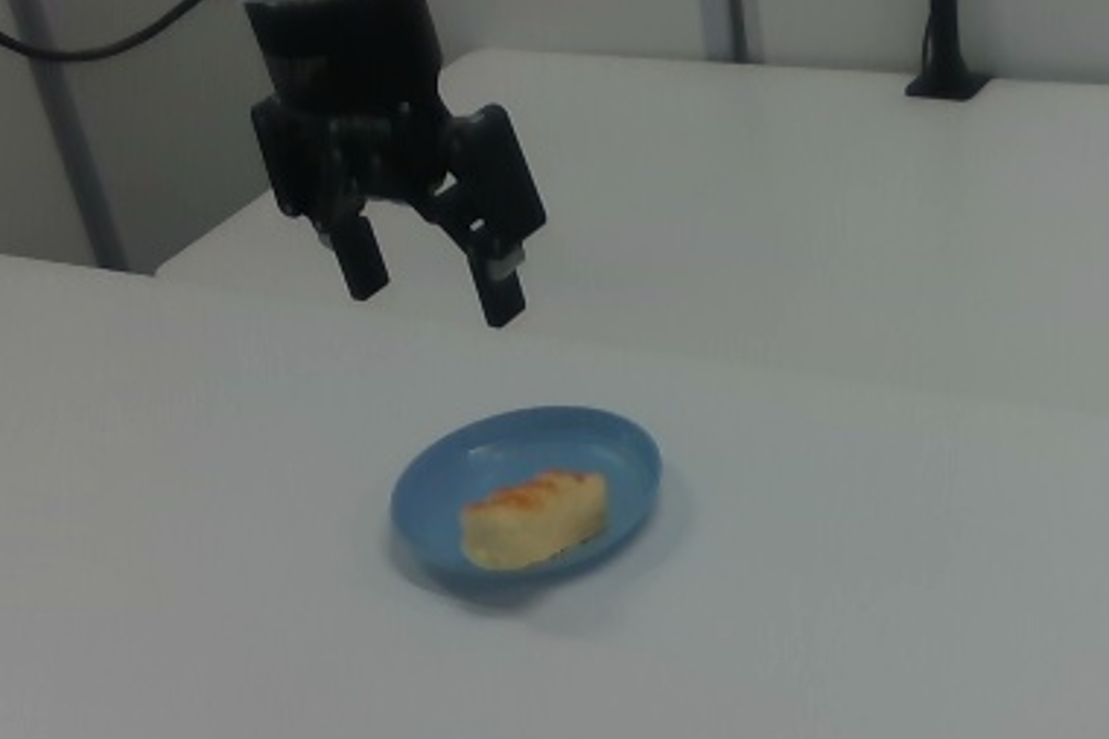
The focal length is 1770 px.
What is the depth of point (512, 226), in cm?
78.0
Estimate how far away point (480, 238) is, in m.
0.789
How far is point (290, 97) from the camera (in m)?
0.766
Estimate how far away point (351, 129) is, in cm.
79.6
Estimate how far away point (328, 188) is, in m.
0.822
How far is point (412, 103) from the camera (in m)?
0.767
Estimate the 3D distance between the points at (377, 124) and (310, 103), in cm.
3.4
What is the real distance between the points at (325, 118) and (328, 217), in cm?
8.9
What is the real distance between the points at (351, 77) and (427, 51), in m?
0.038
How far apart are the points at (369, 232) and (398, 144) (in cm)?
9.3
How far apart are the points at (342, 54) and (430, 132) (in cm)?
5.1
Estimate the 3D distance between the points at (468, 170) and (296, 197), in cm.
12.7
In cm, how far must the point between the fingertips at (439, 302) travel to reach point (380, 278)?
4.4
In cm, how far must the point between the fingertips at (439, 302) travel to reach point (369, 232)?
5.3
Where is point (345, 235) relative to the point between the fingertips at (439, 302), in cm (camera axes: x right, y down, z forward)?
-4.6, -3.3, 0.3
